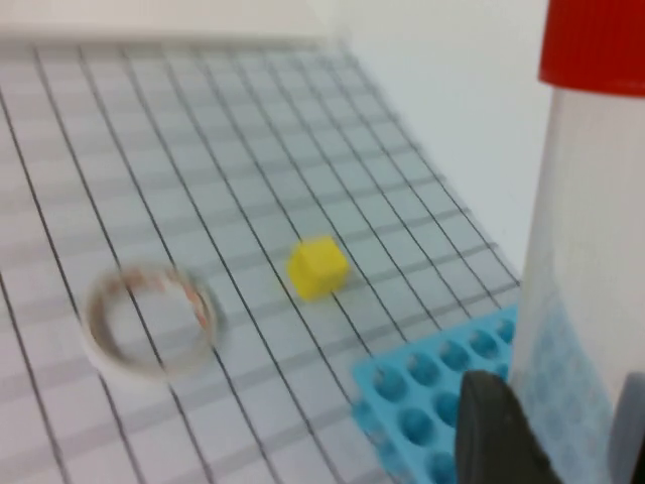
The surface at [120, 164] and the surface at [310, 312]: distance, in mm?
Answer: 224
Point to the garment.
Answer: Not in frame.
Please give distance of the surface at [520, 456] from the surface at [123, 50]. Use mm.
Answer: 677
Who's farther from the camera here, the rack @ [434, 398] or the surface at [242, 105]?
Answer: surface at [242, 105]
